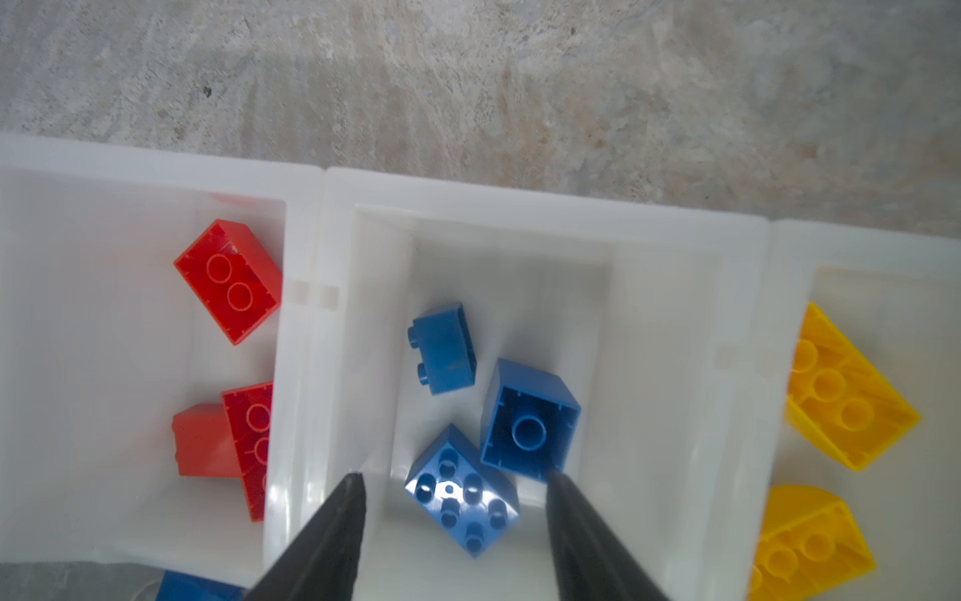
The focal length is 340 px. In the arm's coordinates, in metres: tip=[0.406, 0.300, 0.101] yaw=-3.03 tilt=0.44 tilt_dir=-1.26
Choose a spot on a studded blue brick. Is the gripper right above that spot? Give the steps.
Studded blue brick: pixel (463, 515)
Where the gripper would land: (479, 400)
Offset right in the picture ≈ -0.006 m
Offset up in the picture ≈ -0.047 m
Picture right, in the arm's axes = (cos(yaw), sin(yaw)) = (cos(-3.03), sin(-3.03)) = (-0.994, -0.111)
Picture up, in the arm's axes = (-sin(yaw), cos(yaw)) = (0.111, -0.994)
Move = offset right × picture right + offset up × picture up = -0.006 × (-0.994, -0.111) + (-0.047) × (0.111, -0.994) = (0.001, 0.047) m
Target = tip + move = (0.406, 0.300) + (0.001, 0.047) = (0.407, 0.347) m
Length of the move = √(0.001² + 0.047²) = 0.047 m
Lined up (within 0.02 m)? 0.047 ≥ 0.02, so no
